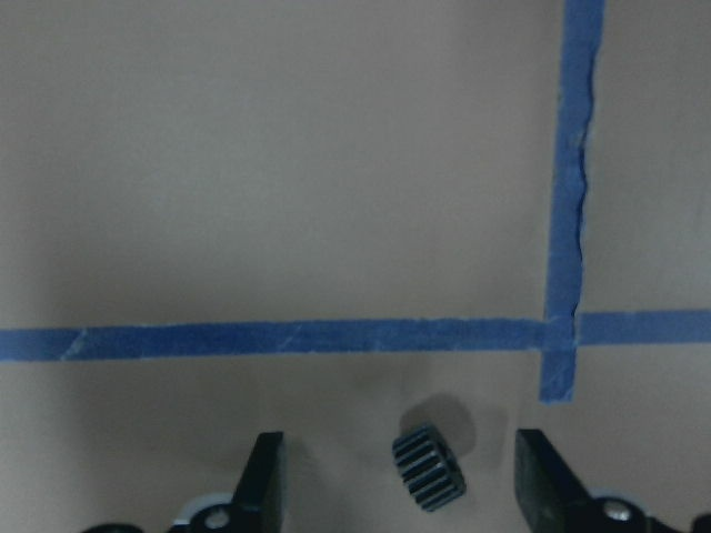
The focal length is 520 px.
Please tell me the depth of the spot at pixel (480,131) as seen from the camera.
13.5 cm
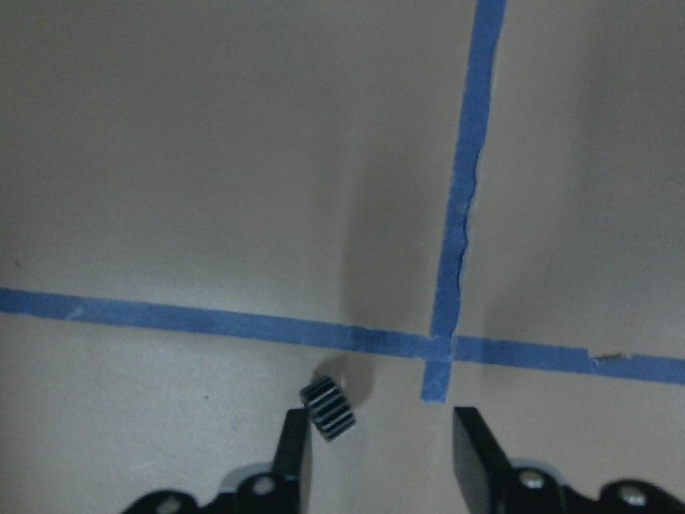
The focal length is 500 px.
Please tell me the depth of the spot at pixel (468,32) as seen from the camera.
17.1 cm
